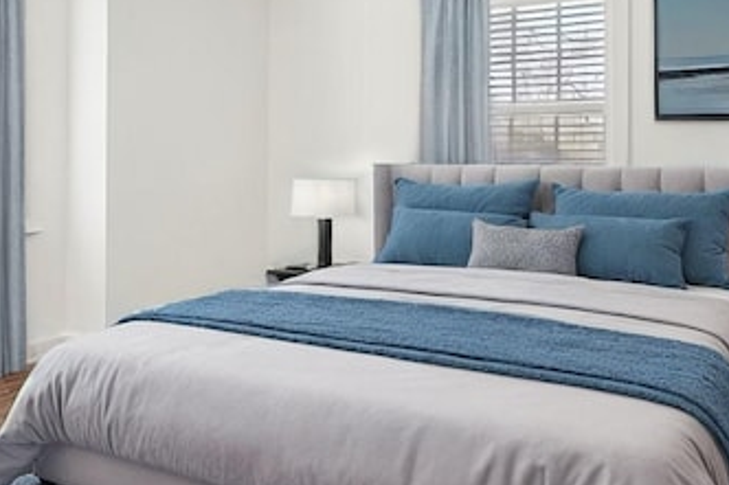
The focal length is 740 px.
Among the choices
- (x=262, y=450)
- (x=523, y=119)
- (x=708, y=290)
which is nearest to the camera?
(x=262, y=450)

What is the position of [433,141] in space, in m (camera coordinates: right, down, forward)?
(0.43, -0.63, 4.55)

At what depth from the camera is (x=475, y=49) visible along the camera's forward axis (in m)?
4.37

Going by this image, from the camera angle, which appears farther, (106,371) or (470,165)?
(470,165)

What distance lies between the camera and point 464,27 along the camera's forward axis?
4386 millimetres

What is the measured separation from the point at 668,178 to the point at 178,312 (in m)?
2.54

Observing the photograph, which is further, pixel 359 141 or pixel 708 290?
pixel 359 141

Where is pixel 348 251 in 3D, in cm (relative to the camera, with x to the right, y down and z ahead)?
(-11, 5, 507)

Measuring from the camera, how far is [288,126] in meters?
5.23

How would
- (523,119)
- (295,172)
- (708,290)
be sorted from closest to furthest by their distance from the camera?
(708,290) → (523,119) → (295,172)

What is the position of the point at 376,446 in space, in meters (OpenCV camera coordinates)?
(0.03, 0.49, 1.84)

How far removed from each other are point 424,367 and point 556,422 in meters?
0.48

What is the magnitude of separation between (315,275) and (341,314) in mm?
938

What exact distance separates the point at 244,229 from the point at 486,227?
6.93ft

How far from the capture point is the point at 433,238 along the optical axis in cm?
379

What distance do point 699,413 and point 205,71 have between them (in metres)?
3.76

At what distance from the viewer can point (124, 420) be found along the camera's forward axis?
2236mm

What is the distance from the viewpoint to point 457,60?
4.41m

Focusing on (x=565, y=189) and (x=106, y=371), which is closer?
(x=106, y=371)

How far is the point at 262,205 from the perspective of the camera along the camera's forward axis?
5342mm

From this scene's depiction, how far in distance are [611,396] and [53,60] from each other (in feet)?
11.8

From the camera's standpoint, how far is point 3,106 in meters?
3.81

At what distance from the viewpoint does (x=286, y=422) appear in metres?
1.97
